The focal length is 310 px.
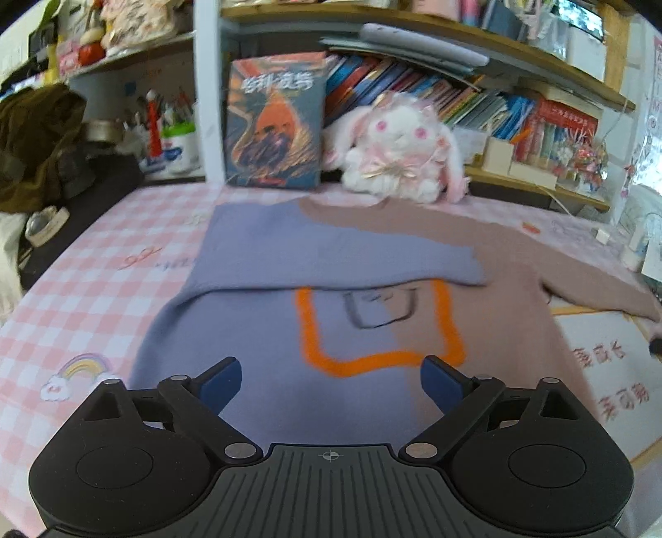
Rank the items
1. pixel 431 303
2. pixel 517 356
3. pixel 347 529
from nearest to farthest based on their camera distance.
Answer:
pixel 347 529 → pixel 517 356 → pixel 431 303

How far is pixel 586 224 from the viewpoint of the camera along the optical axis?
0.501 m

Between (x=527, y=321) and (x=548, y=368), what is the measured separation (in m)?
0.056

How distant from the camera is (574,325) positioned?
26.6 cm

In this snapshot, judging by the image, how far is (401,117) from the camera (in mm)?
406

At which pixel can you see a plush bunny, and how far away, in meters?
[397, 149], 0.429 meters

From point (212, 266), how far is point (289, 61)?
1.165 ft

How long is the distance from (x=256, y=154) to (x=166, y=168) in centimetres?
25.9

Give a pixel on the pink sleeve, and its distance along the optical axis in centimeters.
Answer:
(579, 269), 35.4 centimeters

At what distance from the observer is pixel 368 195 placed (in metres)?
0.484

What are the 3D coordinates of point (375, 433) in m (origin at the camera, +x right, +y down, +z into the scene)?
(0.027, 0.091, 0.173)

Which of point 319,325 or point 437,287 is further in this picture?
point 437,287

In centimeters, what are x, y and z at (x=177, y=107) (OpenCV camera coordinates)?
(-37.1, -42.7, 58.6)

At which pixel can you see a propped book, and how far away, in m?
[274,120], 0.440 m

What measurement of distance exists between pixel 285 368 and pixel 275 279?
0.096 metres

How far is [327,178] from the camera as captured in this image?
51.7 centimetres

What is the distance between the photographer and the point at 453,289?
0.284m

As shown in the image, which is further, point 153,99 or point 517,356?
point 153,99

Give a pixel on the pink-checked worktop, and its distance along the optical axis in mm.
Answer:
[83, 290], 279 mm

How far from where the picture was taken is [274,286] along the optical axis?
0.277m

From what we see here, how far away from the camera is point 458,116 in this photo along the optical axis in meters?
0.523

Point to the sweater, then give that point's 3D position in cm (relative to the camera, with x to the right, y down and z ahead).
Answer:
(315,265), at (-1.7, -2.0, 30.4)
